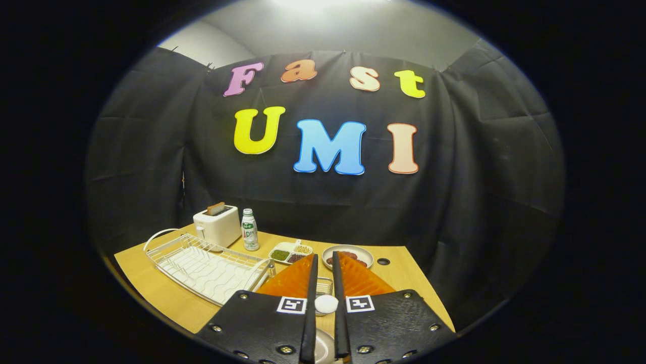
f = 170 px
| depth at point (264, 211) | 83.6 cm |
| closer to viewer the toaster at (218, 226) vs point (378, 74) | the toaster at (218, 226) |
| point (411, 90) z-depth | 72.5 cm |
| camera distance difference point (285, 152) vs the empty dish rack at (207, 268) | 41.6 cm |
| depth reading for point (431, 250) | 75.2 cm |
| point (319, 71) distance from viewpoint | 73.9 cm |
| point (290, 110) distance from lens | 77.2 cm |
